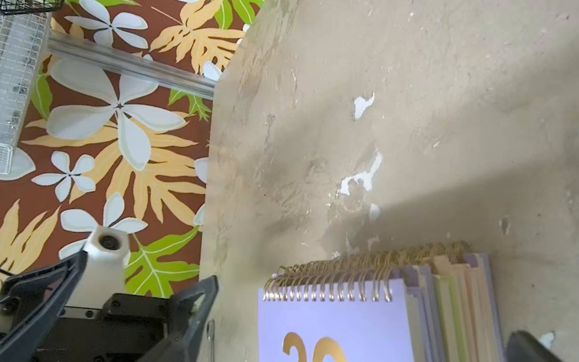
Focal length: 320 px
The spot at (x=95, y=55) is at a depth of 32.0 in.
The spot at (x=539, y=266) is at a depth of 5.9 in.
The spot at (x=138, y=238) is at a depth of 30.5 in.
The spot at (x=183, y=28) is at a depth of 29.5 in.
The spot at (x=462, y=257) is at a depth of 6.7 in.
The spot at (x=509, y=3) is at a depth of 6.9 in.
